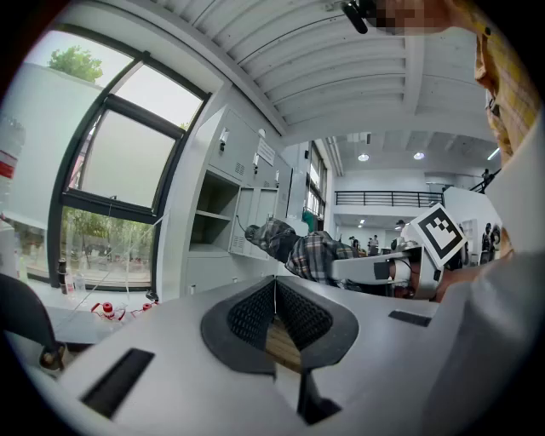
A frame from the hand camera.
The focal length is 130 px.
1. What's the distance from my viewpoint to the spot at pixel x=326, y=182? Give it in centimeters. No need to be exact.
That's 584 cm.
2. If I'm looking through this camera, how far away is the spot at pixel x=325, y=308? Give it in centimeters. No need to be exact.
About 6 cm from the camera.
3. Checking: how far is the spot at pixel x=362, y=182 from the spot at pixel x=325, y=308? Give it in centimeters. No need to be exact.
Estimated: 734 cm.
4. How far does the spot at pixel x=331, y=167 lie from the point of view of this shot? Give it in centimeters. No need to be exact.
Approximately 580 cm.
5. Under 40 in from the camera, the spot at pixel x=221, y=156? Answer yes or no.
Yes
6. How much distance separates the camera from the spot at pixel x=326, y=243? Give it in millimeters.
It's 167 mm away.
